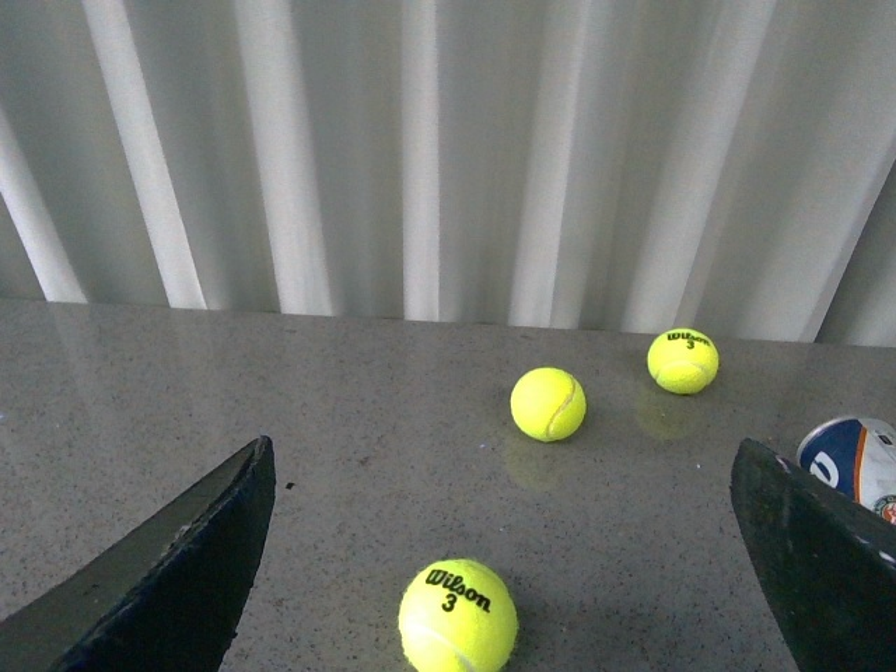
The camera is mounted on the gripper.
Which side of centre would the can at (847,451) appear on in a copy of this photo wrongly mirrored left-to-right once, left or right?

left

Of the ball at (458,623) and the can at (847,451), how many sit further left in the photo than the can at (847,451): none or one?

one

